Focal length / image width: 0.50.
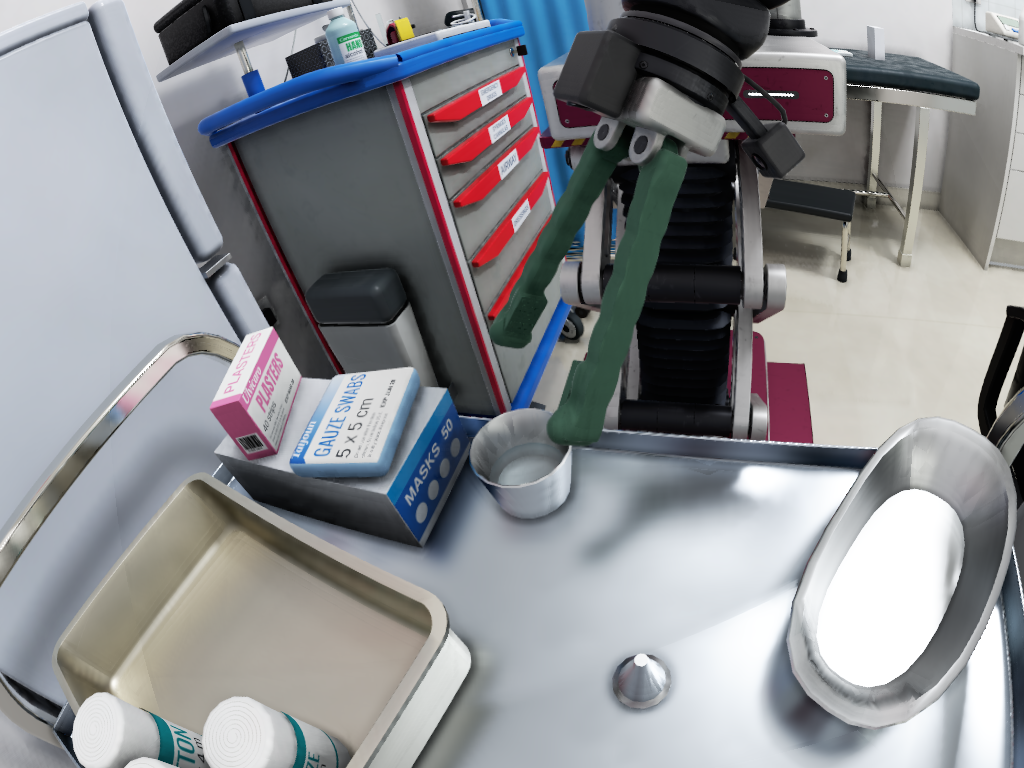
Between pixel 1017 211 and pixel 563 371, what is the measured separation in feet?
6.203

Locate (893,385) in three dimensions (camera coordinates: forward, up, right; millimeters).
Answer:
(1149, -4, 1059)

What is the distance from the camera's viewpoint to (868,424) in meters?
1.086

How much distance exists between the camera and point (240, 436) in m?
0.308

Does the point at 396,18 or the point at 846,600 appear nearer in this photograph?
the point at 846,600

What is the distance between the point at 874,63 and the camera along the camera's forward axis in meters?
1.191

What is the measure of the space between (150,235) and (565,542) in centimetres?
46.1

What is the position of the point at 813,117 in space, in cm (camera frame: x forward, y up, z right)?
(36.5, 24.2, 27.4)

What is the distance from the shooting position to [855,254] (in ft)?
5.383

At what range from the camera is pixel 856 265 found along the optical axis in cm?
158.7

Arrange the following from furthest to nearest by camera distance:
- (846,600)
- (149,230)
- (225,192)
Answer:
1. (225,192)
2. (149,230)
3. (846,600)

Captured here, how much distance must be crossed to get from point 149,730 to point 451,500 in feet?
0.782

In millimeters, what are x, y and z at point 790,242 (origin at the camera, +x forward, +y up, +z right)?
(1791, 566, 1115)

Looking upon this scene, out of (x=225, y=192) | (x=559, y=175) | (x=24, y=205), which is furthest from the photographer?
(x=559, y=175)

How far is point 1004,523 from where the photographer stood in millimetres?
181

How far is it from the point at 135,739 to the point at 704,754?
0.858ft

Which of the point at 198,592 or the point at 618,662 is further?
the point at 198,592

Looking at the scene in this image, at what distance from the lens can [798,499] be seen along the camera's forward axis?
0.903ft

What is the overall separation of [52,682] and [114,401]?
294 mm

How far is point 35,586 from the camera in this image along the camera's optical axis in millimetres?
284

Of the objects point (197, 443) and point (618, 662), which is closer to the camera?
point (618, 662)

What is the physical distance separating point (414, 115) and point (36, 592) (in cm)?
79.5

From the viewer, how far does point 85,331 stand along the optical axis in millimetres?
342
